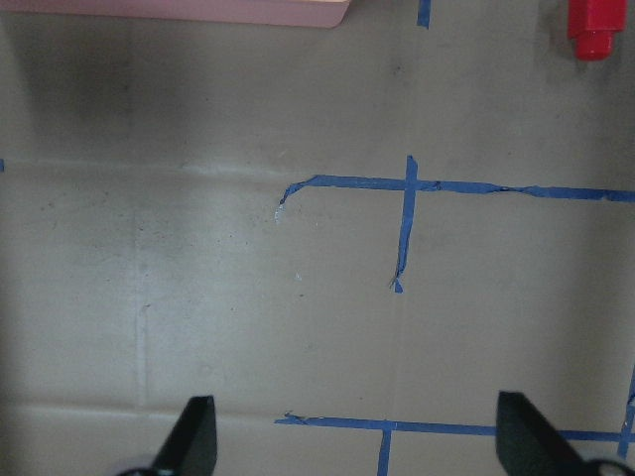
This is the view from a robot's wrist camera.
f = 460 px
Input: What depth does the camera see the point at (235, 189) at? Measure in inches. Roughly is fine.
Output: 17in
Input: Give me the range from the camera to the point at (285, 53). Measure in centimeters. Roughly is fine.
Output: 40cm
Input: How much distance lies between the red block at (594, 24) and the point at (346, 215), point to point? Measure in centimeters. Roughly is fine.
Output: 25cm
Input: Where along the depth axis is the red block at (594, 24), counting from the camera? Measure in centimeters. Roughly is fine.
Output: 36cm
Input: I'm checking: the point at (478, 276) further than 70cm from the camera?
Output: no
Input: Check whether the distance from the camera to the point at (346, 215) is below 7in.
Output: no
